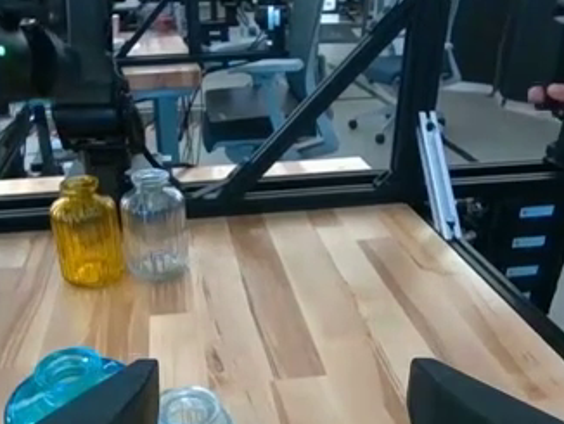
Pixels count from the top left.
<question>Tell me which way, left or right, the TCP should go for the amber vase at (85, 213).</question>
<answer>left</answer>
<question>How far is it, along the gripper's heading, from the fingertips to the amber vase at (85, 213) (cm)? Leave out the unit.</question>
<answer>40.9</answer>
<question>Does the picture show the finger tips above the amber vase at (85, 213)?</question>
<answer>no</answer>
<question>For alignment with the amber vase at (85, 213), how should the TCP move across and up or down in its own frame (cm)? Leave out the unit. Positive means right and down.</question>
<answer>-15.4, 5.5</answer>
